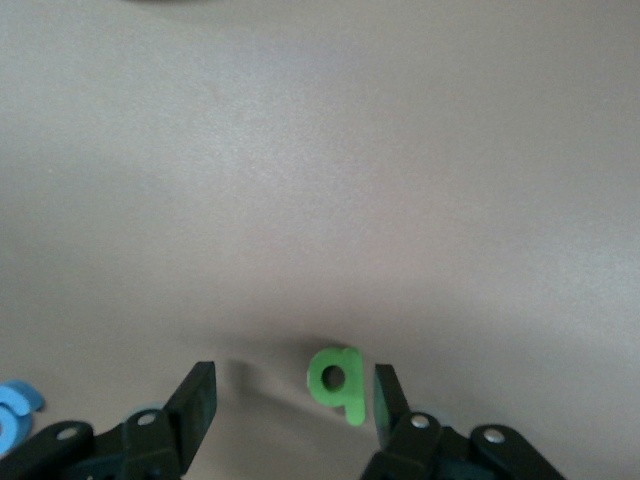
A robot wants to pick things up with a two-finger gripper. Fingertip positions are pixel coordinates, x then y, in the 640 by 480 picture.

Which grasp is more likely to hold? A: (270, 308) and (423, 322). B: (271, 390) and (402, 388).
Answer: B

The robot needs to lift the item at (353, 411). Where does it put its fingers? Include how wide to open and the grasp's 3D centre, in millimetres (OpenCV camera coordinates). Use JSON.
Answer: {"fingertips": [[286, 388], [387, 378]], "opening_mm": 45, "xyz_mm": [6, 63, 172]}

